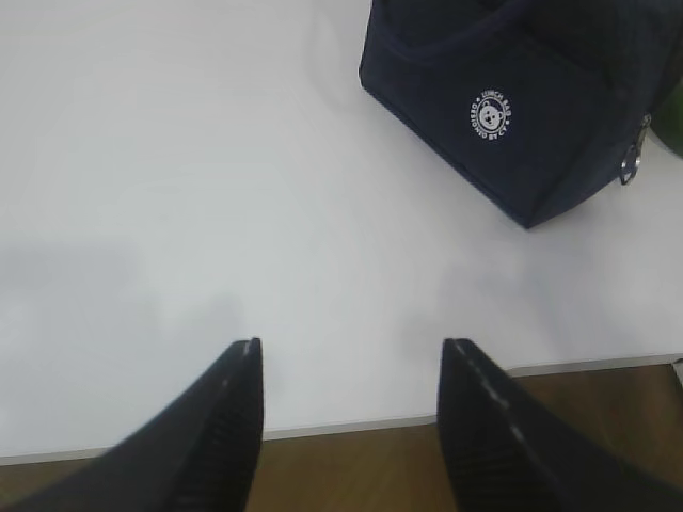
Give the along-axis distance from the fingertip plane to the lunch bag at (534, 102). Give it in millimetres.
about 217mm
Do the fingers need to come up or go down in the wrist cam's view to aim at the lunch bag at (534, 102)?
up
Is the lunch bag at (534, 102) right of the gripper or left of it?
right
